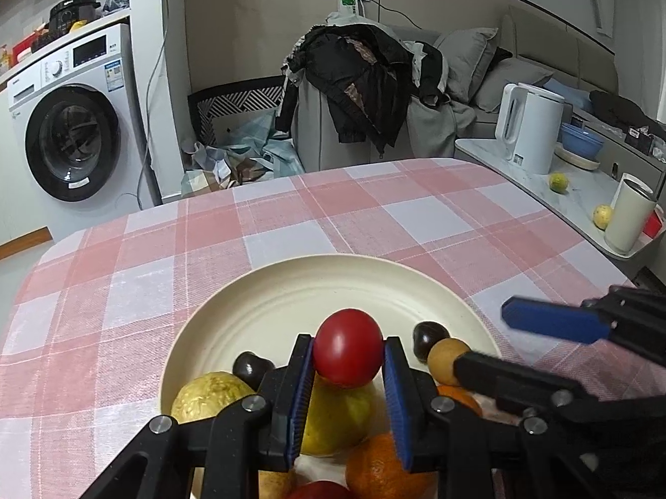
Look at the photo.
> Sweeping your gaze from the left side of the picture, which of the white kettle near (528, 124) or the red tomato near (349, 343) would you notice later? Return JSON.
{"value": "the white kettle"}
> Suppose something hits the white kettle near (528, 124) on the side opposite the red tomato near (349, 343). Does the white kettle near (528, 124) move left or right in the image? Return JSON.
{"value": "left"}
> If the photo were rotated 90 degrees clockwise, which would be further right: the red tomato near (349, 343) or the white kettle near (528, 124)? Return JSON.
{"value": "the white kettle"}
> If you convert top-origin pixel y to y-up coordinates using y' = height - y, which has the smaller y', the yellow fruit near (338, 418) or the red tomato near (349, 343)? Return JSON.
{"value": "the yellow fruit"}
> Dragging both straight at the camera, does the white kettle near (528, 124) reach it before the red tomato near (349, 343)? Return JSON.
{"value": "no"}
